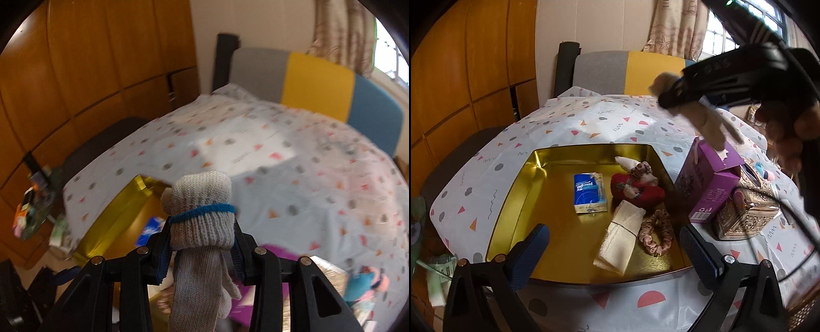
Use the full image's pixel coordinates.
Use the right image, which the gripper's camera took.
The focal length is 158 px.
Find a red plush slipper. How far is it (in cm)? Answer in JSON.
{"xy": [637, 192], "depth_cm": 25.5}
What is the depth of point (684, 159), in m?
0.419
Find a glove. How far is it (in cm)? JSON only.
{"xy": [707, 122], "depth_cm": 13.1}
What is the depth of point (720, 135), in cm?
12.3
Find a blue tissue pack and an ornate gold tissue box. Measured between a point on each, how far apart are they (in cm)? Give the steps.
Blue tissue pack: at (588, 193), depth ≈ 25.7 cm
Ornate gold tissue box: at (745, 215), depth ≈ 17.6 cm
Difference across the image ≈ 24.9 cm
Depth difference = 25.7 - 17.6 = 8.1 cm
Distance = √(difference across the image² + depth difference²) = √(24.9² + 8.1²) = 26.2 cm
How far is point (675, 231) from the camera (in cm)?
22.9
